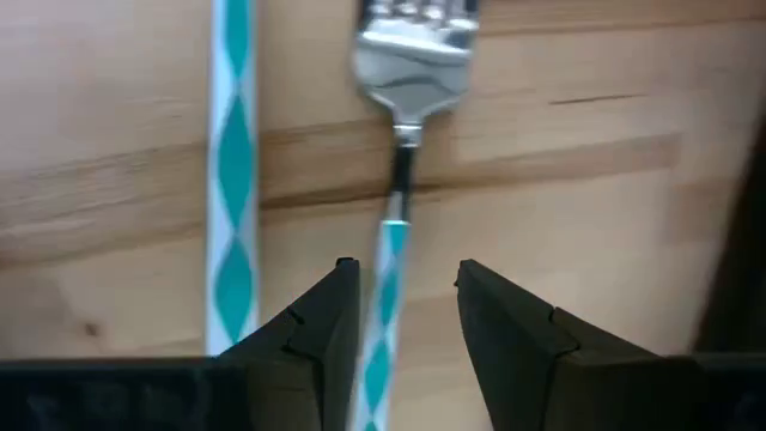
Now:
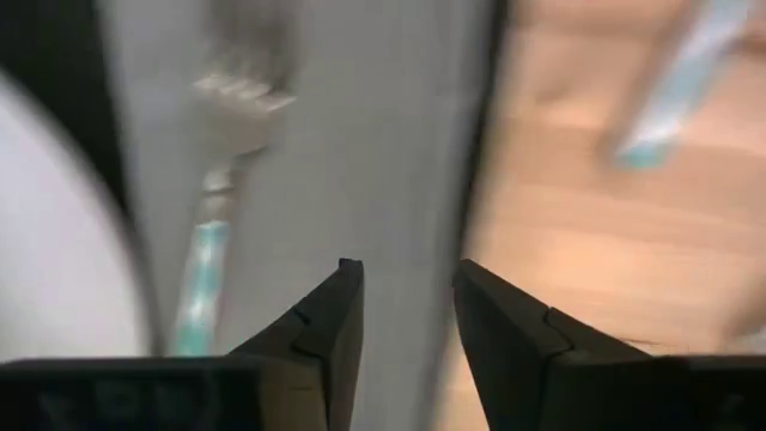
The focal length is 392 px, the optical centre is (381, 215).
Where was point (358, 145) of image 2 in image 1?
out of view
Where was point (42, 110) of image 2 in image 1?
out of view
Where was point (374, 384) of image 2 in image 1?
out of view
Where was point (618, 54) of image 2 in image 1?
[141, 272]
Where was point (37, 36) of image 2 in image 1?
out of view
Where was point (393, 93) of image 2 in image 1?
out of view
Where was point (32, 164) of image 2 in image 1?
out of view
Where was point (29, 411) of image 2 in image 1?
on the gripper
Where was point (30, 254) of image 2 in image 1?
out of view
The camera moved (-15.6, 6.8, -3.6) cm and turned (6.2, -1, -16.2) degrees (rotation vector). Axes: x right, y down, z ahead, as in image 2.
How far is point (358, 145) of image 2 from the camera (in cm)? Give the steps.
Same point in image 1: out of view, so can't triangulate
Estimated depth ≈ 14.9 cm
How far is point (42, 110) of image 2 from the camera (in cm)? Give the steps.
Same point in image 1: out of view, so can't triangulate
Estimated depth ≈ 14.1 cm
